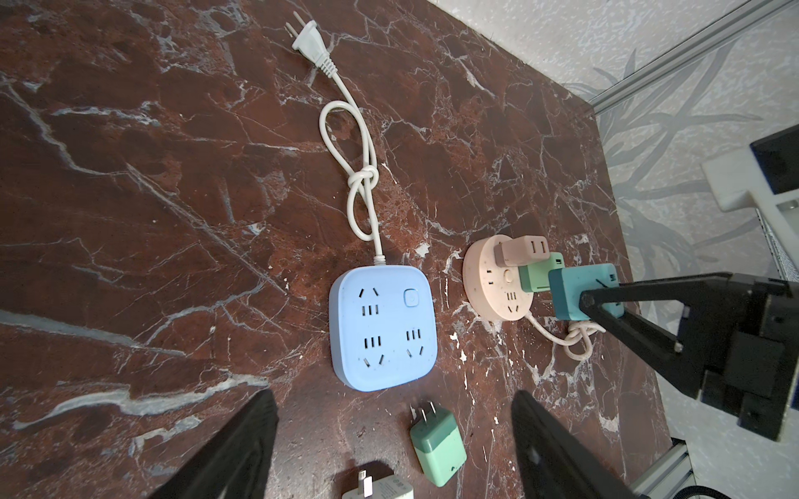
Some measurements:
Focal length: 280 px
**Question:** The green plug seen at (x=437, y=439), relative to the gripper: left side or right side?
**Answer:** right

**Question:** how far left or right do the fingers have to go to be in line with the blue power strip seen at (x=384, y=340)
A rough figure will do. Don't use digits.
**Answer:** one centimetre to the left

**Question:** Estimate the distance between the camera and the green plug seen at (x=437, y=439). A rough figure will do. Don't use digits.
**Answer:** twenty-five centimetres

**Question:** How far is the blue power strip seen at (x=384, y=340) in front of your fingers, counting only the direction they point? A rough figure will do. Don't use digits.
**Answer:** twelve centimetres

